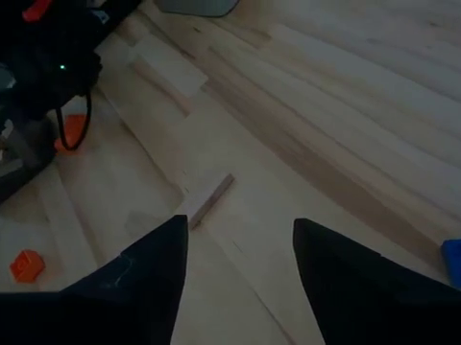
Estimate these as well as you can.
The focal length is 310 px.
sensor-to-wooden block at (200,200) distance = 0.35 m
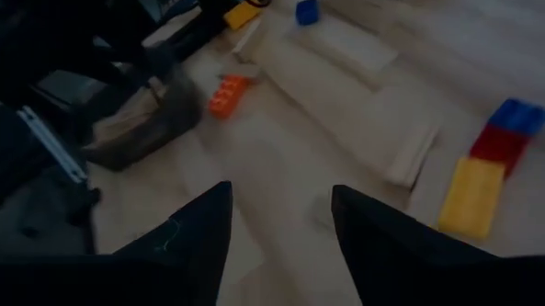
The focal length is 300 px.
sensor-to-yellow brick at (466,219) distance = 0.23 m
